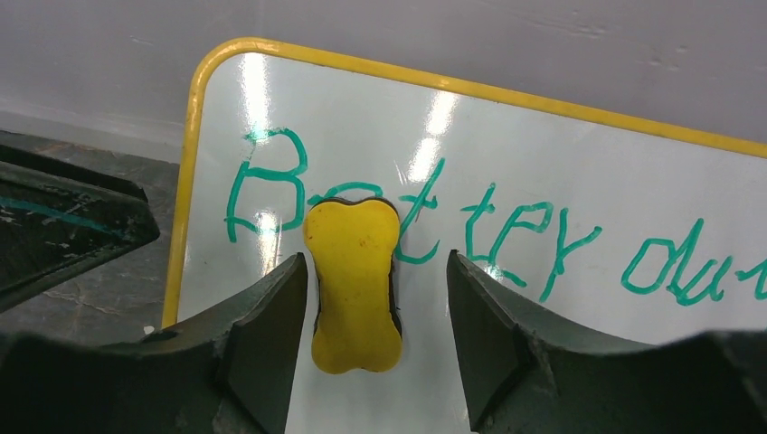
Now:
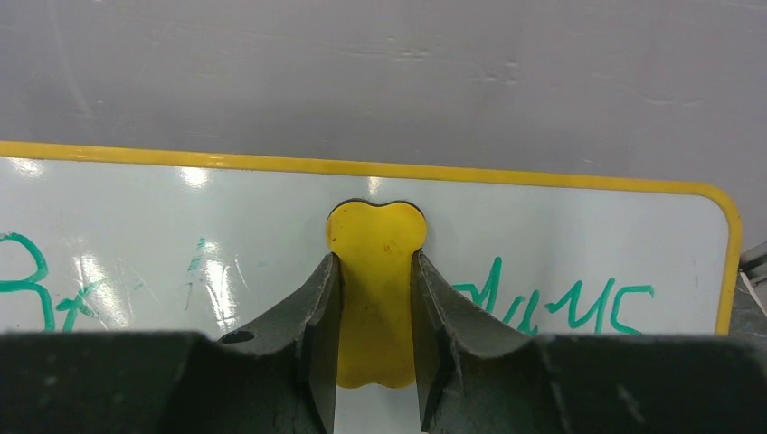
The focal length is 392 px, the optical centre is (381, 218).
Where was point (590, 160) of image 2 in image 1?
hidden
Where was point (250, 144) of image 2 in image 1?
hidden
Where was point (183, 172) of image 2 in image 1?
[438, 95]
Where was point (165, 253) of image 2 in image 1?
[408, 166]
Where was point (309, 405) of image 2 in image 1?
on the gripper
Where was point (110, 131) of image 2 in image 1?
hidden
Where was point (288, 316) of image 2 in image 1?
on the gripper
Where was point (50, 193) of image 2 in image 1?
[323, 98]
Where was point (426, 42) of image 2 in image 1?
[608, 19]
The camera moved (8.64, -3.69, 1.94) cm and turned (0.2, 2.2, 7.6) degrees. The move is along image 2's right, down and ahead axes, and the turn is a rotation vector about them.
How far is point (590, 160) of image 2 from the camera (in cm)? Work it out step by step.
In image 1: hidden, so can't triangulate
Depth ≈ 29.8 cm
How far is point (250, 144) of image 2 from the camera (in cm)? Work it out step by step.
In image 1: hidden, so can't triangulate
Depth ≈ 29.0 cm
